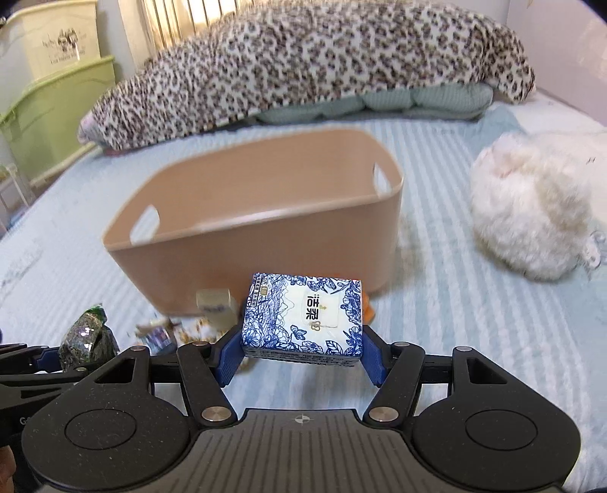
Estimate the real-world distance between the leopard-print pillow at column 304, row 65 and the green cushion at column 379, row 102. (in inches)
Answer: Looks like 9.1 in.
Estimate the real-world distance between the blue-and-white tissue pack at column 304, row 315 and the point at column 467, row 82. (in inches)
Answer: Looks like 28.2 in.
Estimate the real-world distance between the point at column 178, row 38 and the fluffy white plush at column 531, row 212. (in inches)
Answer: Looks like 85.2 in.
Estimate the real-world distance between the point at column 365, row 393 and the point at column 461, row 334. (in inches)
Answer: Looks like 4.1 in.
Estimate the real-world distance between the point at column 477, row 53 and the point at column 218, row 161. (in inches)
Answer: Looks like 26.3 in.
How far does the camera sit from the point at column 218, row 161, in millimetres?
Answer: 355 mm.
